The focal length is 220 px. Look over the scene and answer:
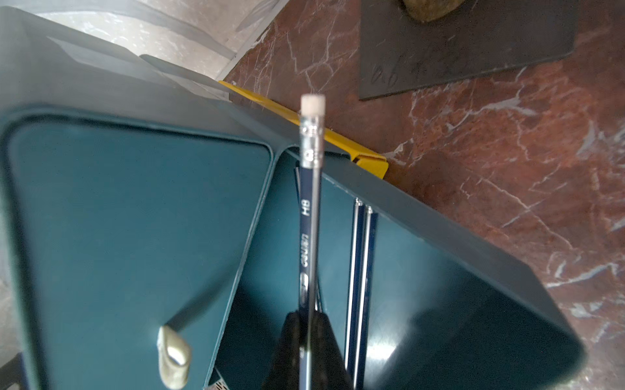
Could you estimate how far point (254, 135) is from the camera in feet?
0.30

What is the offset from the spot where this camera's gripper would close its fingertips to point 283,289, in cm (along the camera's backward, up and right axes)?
(-11.1, -3.1, -2.2)

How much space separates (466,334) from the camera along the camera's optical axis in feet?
0.39

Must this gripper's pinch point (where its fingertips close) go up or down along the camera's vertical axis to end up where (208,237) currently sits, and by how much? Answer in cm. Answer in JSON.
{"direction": "up", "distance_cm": 3.4}

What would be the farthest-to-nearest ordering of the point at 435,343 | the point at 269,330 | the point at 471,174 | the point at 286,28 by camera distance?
the point at 286,28 > the point at 269,330 > the point at 471,174 > the point at 435,343

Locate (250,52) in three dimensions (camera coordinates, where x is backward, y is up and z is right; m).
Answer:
(-0.329, 0.202, -0.083)

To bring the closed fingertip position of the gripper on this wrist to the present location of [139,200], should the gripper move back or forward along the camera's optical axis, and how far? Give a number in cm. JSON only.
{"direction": "back", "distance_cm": 2.8}

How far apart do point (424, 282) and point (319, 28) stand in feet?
0.87

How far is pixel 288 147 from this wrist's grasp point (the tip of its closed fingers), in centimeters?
7.3

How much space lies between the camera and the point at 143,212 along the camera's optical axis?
0.07m

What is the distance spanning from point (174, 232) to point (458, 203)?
20.4 cm

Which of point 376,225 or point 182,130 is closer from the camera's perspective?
point 182,130

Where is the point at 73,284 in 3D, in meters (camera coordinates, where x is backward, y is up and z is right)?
(-0.066, -0.025, -0.070)

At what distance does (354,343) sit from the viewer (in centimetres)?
16.6

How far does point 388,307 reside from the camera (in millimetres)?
150

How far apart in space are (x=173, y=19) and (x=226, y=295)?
1.184 ft

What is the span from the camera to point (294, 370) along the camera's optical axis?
2.50 inches

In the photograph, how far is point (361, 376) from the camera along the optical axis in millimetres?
166

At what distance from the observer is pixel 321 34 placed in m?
0.25

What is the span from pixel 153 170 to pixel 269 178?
1.82 inches

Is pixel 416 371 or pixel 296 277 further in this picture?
pixel 296 277

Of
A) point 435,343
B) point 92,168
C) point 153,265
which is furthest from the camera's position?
point 435,343

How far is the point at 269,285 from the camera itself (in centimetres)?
21.7

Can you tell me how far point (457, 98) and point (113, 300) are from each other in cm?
24.1

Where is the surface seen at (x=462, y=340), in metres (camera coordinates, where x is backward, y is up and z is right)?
(-0.119, -0.073, 0.085)

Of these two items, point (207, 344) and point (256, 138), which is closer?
point (256, 138)

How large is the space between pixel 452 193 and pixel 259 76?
285 millimetres
